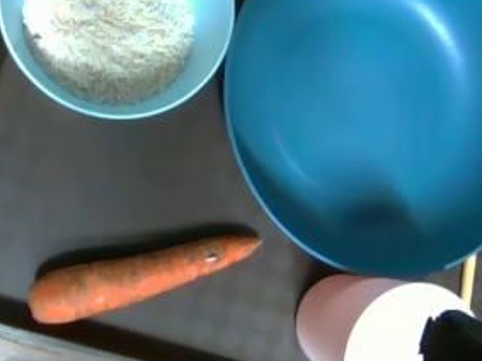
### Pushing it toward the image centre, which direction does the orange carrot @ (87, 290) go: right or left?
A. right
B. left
A.

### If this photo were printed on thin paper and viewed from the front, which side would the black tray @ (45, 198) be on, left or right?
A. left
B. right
A.

